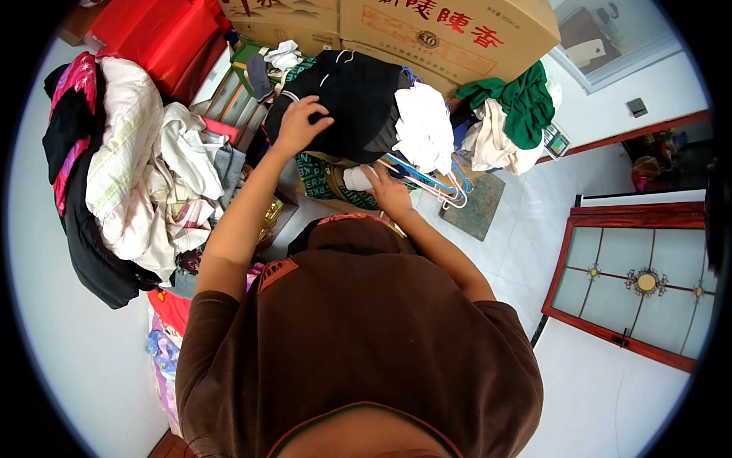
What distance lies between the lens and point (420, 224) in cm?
51.9

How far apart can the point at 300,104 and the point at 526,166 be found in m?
0.62

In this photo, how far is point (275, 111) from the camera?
0.46 meters

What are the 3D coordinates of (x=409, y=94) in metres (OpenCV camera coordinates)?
(0.103, -0.295, 0.509)

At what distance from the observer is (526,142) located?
0.51m

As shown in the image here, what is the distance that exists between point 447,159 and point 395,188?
16.6 cm

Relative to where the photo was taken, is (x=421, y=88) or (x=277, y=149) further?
(x=421, y=88)

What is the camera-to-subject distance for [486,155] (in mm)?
589

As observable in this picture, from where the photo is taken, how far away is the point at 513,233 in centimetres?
151.3

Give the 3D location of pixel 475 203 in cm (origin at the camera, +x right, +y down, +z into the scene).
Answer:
(69.8, -8.4, 139.6)

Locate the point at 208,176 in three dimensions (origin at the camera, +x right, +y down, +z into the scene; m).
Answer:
(-0.459, -0.116, 0.558)

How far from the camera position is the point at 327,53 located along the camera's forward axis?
0.48 m

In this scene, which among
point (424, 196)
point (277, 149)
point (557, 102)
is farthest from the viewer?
point (424, 196)

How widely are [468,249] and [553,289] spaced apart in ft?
3.62

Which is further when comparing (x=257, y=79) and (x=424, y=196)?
(x=424, y=196)

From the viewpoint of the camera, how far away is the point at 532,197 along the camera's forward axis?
1.57 m

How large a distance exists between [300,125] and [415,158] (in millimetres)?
308

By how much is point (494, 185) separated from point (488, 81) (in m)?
1.12

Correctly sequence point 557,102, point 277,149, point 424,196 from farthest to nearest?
point 424,196 > point 557,102 > point 277,149

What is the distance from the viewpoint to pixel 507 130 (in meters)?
0.49

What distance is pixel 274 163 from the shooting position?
37.0 centimetres

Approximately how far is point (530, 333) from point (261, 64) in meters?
2.82
